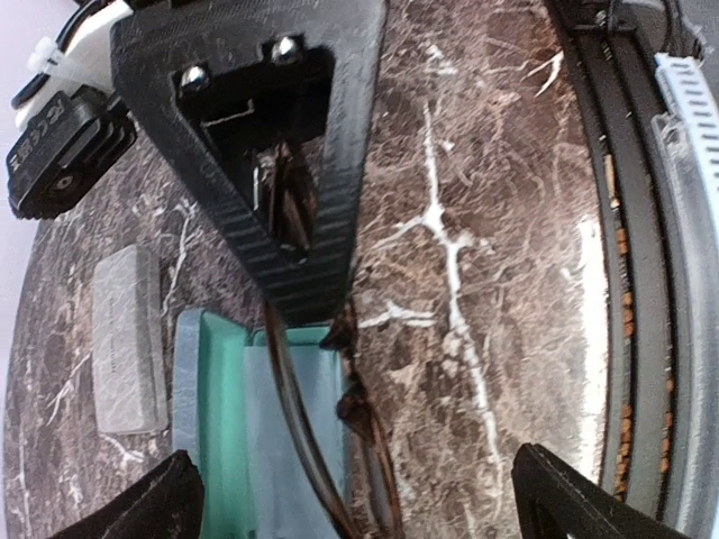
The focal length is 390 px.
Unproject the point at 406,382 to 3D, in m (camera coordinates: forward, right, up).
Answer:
(0.225, 0.034, -0.067)

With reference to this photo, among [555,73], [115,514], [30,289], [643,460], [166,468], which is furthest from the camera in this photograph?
[30,289]

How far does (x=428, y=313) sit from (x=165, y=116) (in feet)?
0.627

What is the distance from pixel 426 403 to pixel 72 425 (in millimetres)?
372

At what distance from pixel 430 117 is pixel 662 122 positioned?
0.181m

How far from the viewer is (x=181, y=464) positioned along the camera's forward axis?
87 mm

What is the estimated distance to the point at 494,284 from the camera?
0.223m

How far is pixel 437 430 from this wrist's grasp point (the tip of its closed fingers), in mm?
134

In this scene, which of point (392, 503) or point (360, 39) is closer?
point (360, 39)

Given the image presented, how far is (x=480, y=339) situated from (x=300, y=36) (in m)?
0.193

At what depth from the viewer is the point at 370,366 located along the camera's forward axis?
0.236 metres

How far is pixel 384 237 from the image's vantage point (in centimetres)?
25.8

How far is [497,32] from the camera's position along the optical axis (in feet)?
0.908

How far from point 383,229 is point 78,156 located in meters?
0.194

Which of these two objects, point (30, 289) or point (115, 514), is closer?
point (115, 514)

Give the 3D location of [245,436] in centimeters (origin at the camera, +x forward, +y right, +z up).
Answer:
(22.4, -6.6, -10.5)

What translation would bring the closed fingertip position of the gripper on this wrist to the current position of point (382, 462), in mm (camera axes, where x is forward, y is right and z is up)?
(122, 17, -62)

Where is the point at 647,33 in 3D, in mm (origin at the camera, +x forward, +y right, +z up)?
(223, 263, 210)

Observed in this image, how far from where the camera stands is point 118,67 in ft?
0.232

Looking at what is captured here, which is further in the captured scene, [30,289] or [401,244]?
[30,289]

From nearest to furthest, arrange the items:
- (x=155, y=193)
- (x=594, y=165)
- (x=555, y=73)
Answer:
(x=594, y=165) → (x=555, y=73) → (x=155, y=193)

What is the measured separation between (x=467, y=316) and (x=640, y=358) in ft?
0.369

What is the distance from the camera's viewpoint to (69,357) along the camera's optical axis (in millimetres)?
349

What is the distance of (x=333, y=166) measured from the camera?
8.2 centimetres

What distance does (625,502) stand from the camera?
15.5 centimetres

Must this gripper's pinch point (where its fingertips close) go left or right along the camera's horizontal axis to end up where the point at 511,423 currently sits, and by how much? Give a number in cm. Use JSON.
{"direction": "right", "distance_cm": 9.0}

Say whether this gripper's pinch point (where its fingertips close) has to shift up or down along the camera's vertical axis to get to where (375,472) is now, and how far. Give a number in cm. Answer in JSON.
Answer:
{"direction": "down", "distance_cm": 6.9}
